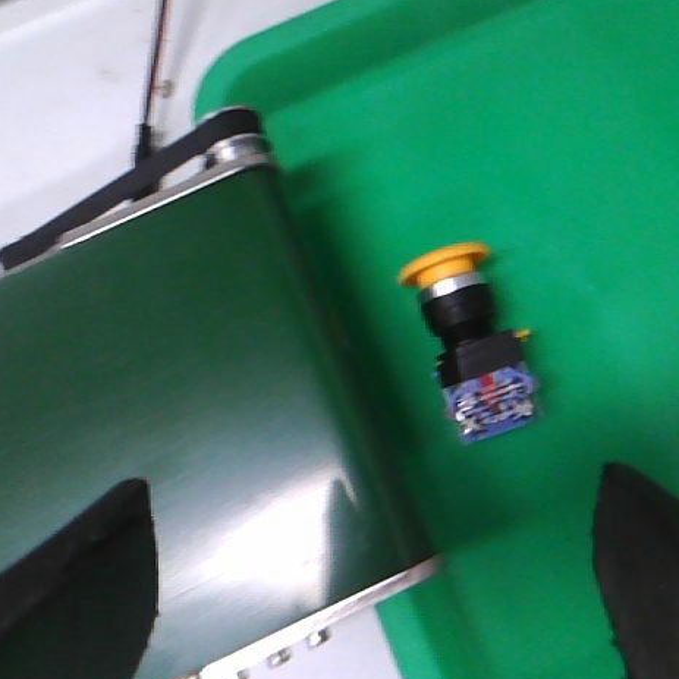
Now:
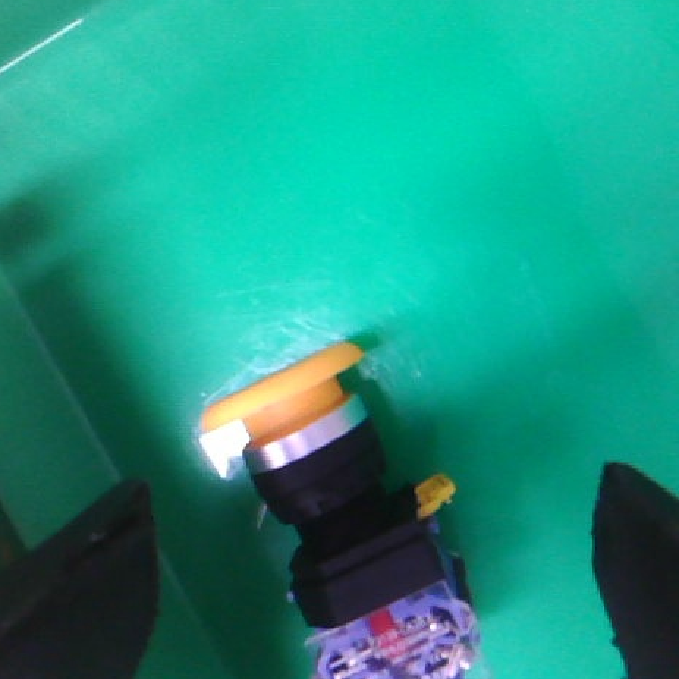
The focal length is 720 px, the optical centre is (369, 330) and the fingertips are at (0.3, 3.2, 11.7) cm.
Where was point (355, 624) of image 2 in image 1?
[471, 381]
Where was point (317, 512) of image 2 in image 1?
[455, 321]
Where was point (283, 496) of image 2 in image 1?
[438, 313]
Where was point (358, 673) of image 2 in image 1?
[470, 407]
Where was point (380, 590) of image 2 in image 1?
[487, 361]
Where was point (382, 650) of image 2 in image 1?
[484, 395]
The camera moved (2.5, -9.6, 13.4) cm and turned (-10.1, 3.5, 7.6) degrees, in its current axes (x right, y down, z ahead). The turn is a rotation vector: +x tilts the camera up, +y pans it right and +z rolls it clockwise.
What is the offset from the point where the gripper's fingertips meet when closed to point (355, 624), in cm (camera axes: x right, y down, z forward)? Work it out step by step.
In image 1: (471, 381)
Lens distortion: small
Without the rotation = (471, 381) rotated by (10.1, -3.5, -7.6) degrees = (424, 243)
Disparity in y = 243 - 624 = -381 px
Pixels from centre = 243 - 330 = -87 px
Depth = (focal length * move down - pixels from centre * move ahead) / disparity = (720 * (-9.6) - (-87) * 13.4) / (-381) = (-6912 - (-1165.8)) / (-381) = -5746.2 / (-381) = 15.1 cm
Right of the camera = (x - centre x) * depth / focal length = (355 - 369) * 15.1 / 720 = -0.3 cm
Down from the camera = (y - centre y) * depth / focal length = (624 - 330) * 15.1 / 720 = 6.2 cm
From the fingertips = (right, down, depth) - fingertips = (-0.3, 6.2, 15.1) - (0.3, 3.2, 11.7) = (-0.6, 3.0, 3.4) cm
Between the fingers? no
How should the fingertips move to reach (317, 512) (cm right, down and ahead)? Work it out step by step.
In image 1: (455, 321)
Lens distortion: small
Without the rotation = (455, 321) rotated by (10.1, -3.5, -7.6) degrees = (401, 185)
Disparity in y = 185 - 512 = -327 px
Pixels from centre = 185 - 330 = -145 px
Depth = (focal length * move down - pixels from centre * move ahead) / disparity = (720 * (-9.6) - (-145) * 13.4) / (-327) = (-6912 - (-1943)) / (-327) = -4969 / (-327) = 15.2 cm
Right of the camera = (x - centre x) * depth / focal length = (317 - 369) * 15.2 / 720 = -1.1 cm
Down from the camera = (y - centre y) * depth / focal length = (512 - 330) * 15.2 / 720 = 3.8 cm
From the fingertips = (right, down, depth) - fingertips = (-1.1, 3.8, 15.2) - (0.3, 3.2, 11.7) = (-1.4, 0.6, 3.5) cm
Between the fingers? no
